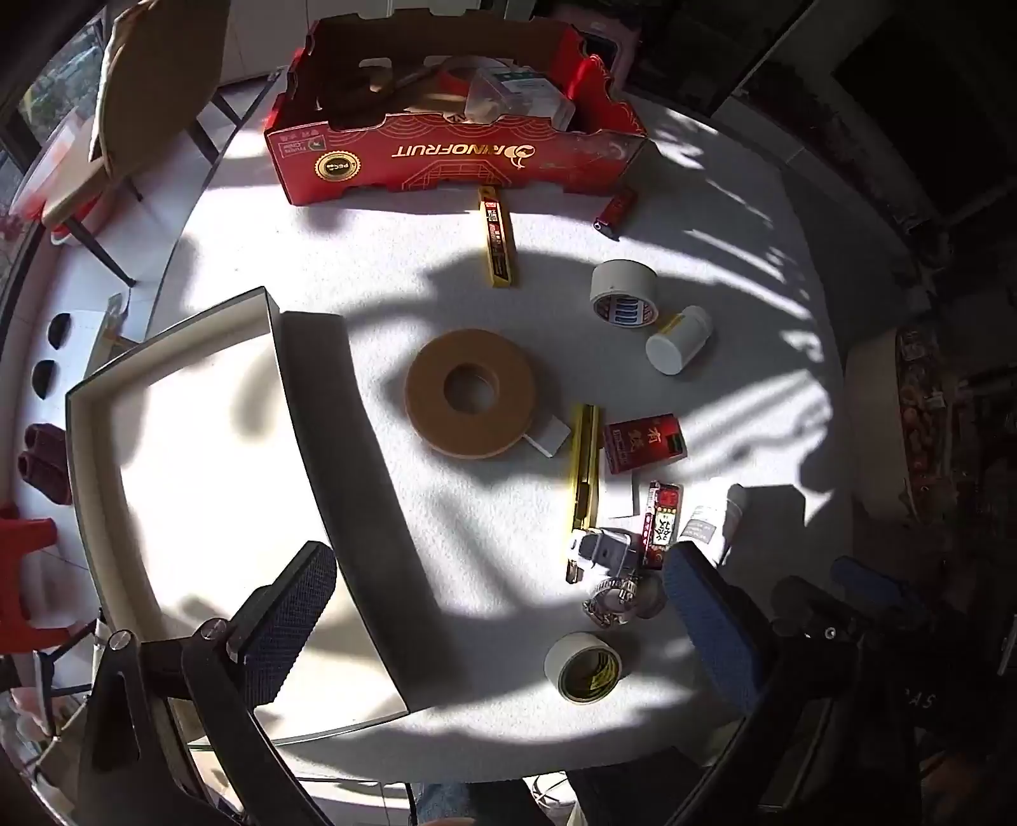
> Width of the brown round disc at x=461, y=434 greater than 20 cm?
no
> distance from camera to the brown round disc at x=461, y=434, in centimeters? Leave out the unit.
22.7
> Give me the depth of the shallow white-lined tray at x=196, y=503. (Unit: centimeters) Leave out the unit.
19.0
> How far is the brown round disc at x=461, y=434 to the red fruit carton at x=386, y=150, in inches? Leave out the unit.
8.1
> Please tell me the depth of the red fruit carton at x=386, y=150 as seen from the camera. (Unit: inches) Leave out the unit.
8.3
